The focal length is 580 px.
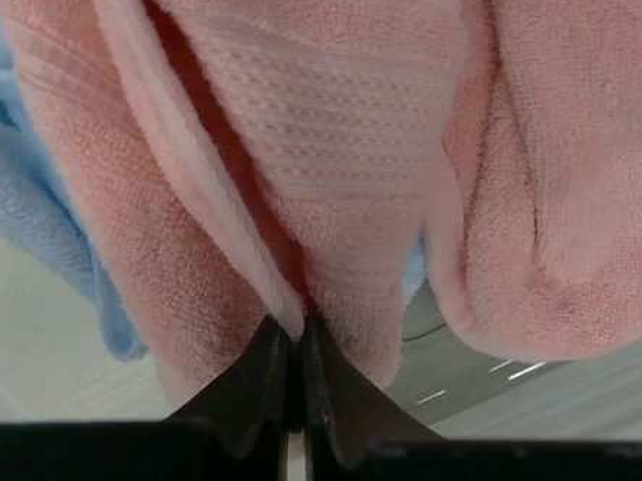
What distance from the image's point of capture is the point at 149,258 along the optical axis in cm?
12.7

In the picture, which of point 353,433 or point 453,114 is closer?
point 353,433

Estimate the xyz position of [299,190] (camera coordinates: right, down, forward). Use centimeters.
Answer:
(-0.5, -1.0, 12.0)

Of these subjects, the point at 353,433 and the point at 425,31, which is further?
the point at 425,31

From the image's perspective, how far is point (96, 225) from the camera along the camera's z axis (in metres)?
0.126

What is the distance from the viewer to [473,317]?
7.41 inches

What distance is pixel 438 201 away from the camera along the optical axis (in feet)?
0.550

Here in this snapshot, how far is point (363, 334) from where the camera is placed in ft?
0.449

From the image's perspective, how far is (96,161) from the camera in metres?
0.121

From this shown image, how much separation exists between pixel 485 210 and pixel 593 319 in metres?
0.052

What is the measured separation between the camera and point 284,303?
0.420 ft

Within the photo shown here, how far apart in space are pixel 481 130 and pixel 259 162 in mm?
75

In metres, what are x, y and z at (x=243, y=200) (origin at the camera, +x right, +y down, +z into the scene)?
(-0.017, -0.009, 0.125)

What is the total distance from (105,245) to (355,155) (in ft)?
0.194

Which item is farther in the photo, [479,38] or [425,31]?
[479,38]

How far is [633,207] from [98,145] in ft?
0.482

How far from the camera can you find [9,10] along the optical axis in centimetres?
11.4
